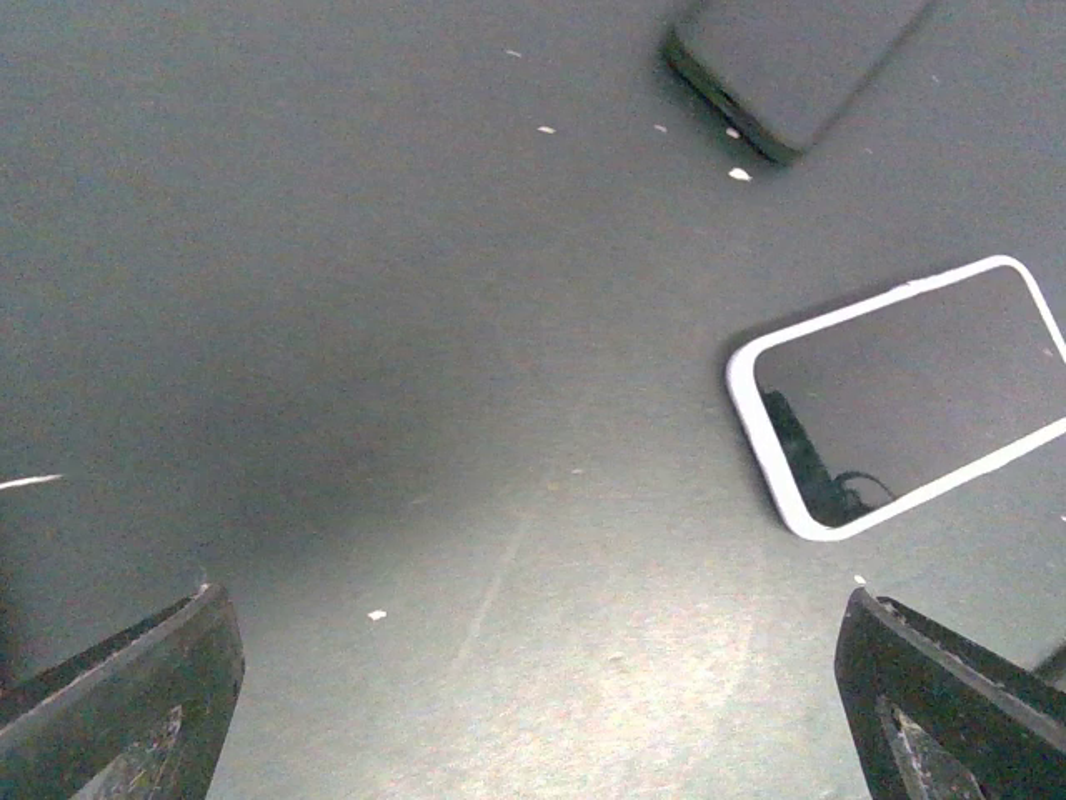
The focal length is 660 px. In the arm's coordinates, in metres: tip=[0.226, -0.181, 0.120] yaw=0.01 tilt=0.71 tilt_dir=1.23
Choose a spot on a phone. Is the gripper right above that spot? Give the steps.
Phone: pixel (878, 404)
Going straight down, the gripper lands at: (440, 585)
Error right in the image: about 0.168 m
Error up in the image: about 0.066 m
Image right, in the arm's axes = (cos(yaw), sin(yaw)) = (cos(0.01), sin(0.01)) = (1.000, 0.010)
Image up, in the arm's axes = (-sin(yaw), cos(yaw)) = (-0.010, 1.000)
Move = error right * image right + error up * image up = 0.168 * (1.000, 0.010) + 0.066 * (-0.010, 1.000) = (0.167, 0.068) m
New position = tip + move = (0.226, -0.181) + (0.167, 0.068) = (0.393, -0.113) m
Length of the move = sqrt(0.167^2 + 0.068^2) = 0.180 m
Lined up (within 0.02 m)? 0.180 >= 0.02, so no
